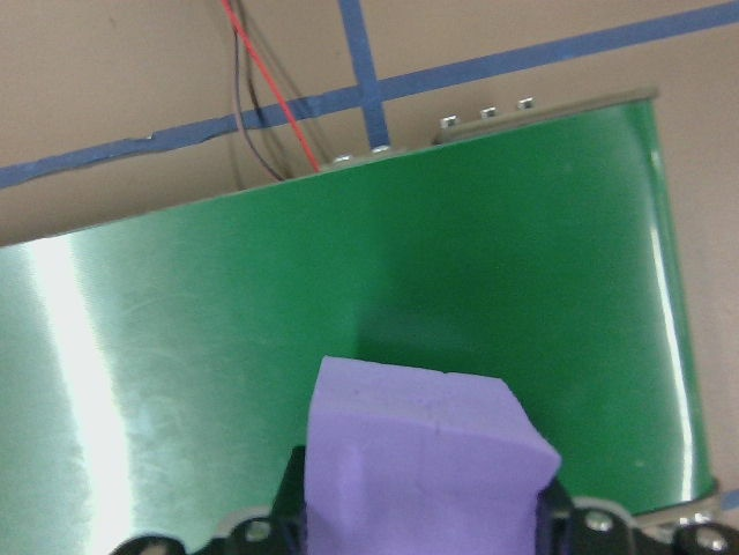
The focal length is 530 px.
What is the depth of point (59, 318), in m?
0.195
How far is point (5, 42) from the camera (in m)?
0.254
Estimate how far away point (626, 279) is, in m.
0.191
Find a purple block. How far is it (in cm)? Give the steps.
Location: (430, 463)
Opposite edges: (306, 456), (558, 456)
Apparent span = 558 - 306 = 252 px
Actual span ≈ 6.3 cm
Distance = focal length * actual span / apparent span = 530 * 6.3 / 252 = 13.2 cm
